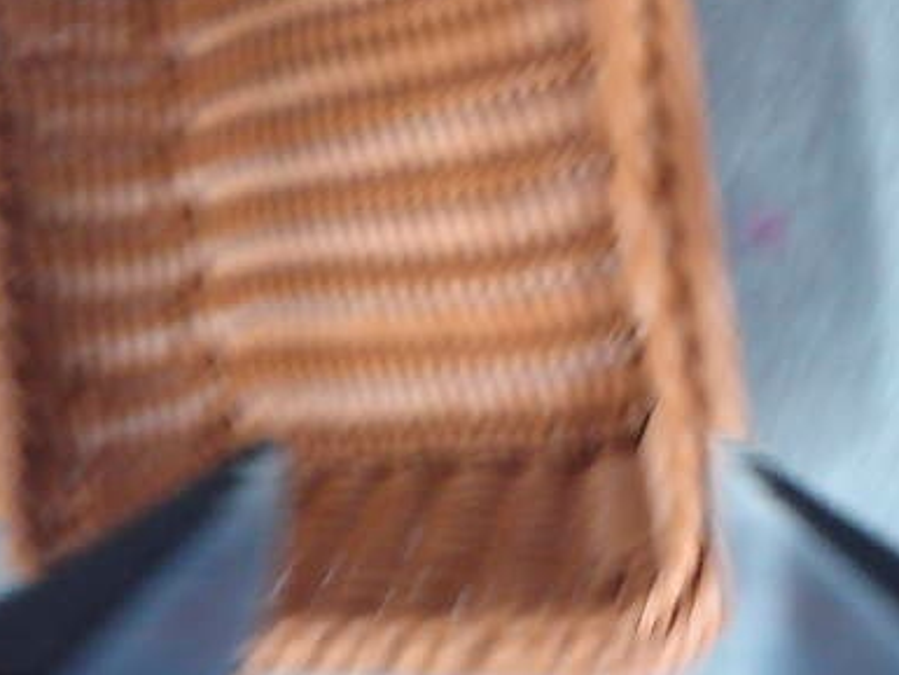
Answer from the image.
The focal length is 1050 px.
Lining my fingers up with the brown wicker basket at pixel (x=318, y=3) takes a sideways move of 0.05 m to the left.
In gripper coordinates, the vertical delta from the gripper's pointing axis to the brown wicker basket at pixel (x=318, y=3) is 0.03 m up.
The camera's distance to the brown wicker basket at pixel (x=318, y=3) comes out to 0.29 m.
